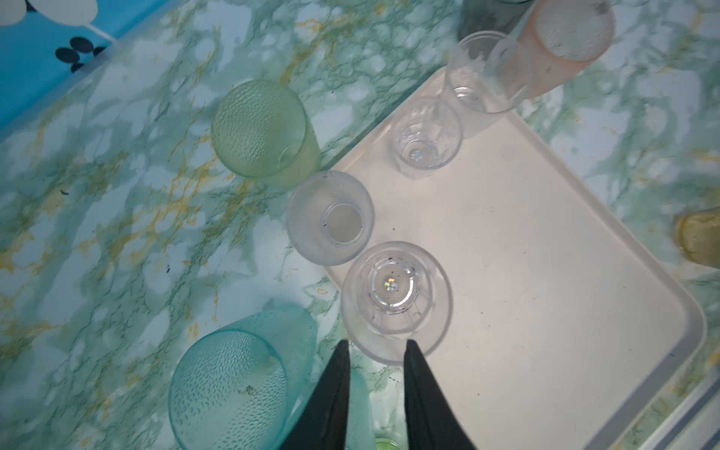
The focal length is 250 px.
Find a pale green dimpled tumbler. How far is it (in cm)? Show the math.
Location: (266, 147)
Opposite edges: (219, 158), (308, 117)
Size in the image = √((308 - 219)² + (158 - 117)²) = 98 px
True size ≈ 7.7 cm
Distance from the camera = focal length · true size / size in the image = 250 · 7.7 / 98 = 19.6 cm
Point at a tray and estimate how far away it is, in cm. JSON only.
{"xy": [576, 325], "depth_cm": 26.8}
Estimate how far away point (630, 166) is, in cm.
28.9
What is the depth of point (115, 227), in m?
0.293
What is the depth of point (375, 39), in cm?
31.5
